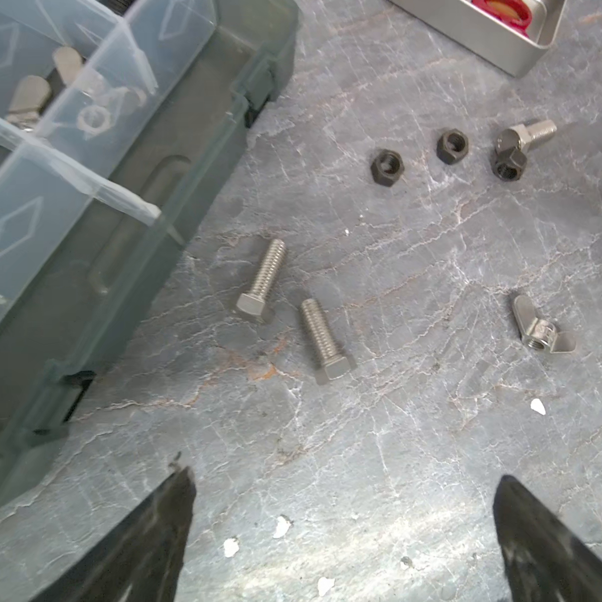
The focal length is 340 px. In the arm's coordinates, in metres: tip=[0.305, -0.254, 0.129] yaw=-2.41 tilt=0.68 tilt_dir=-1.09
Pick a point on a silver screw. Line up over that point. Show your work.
Silver screw: pixel (337, 362)
Spot straight below the gripper: (300, 421)
Error right in the image ≈ 0.019 m
Error up in the image ≈ 0.035 m
Image right, in the arm's axes = (cos(yaw), sin(yaw)) = (cos(-2.41), sin(-2.41)) = (-0.744, -0.668)
Image up, in the arm's axes = (-sin(yaw), cos(yaw)) = (0.668, -0.744)
Move = error right × image right + error up × image up = 0.019 × (-0.744, -0.668) + 0.035 × (0.668, -0.744) = (0.009, -0.039) m
New position = tip + move = (0.305, -0.254) + (0.009, -0.039) = (0.314, -0.293) m
Distance to move = √(0.009² + (-0.039)²) = 0.040 m
Lined up before the move (within 0.02 m)? 0.040 ≥ 0.02, so no
